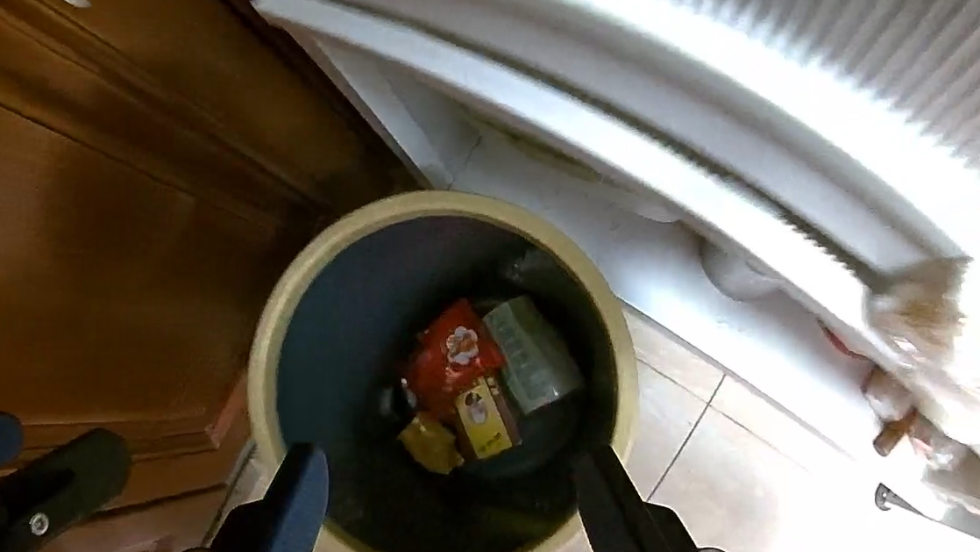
Q: With respect to the small carton at (486, 413), what is the relative position of the red snack bag at (457, 354) along the camera's left/right, up/down and forward/back axes?
(A) 27 mm to the left / 55 mm down / 11 mm forward
(B) 27 mm to the right / 55 mm down / 11 mm forward
(C) 27 mm to the left / 55 mm up / 11 mm forward
(D) 27 mm to the right / 55 mm up / 11 mm forward
A: C
Q: Which direction in the image, down or up, should the yellow wrapper be moved toward the grey-green packet?
(A) down
(B) up
A: B
Q: Does the grey-green packet measure narrower than 20 mm?
(A) No
(B) Yes
A: A
